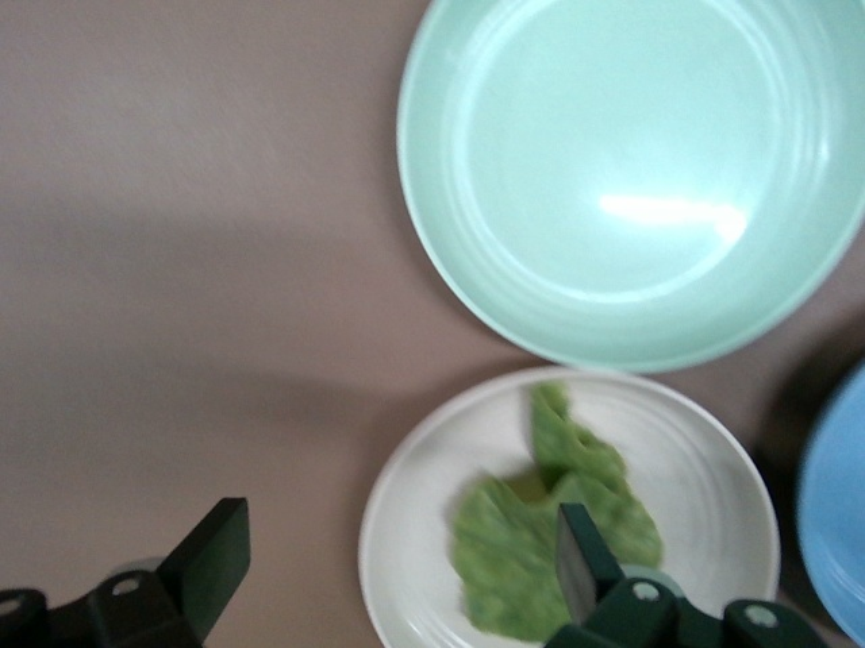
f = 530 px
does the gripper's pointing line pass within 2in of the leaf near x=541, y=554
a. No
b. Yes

a. No

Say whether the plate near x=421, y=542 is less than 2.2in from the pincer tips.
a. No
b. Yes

a. No

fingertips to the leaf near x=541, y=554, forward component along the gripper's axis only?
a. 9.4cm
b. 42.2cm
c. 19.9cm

a. 9.4cm

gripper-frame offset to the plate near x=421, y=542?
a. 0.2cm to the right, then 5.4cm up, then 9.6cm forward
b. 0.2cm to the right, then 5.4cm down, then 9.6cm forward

b. 0.2cm to the right, then 5.4cm down, then 9.6cm forward

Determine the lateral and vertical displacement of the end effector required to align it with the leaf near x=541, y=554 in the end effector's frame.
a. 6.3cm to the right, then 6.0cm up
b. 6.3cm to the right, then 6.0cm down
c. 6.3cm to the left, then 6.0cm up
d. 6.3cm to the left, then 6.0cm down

b. 6.3cm to the right, then 6.0cm down

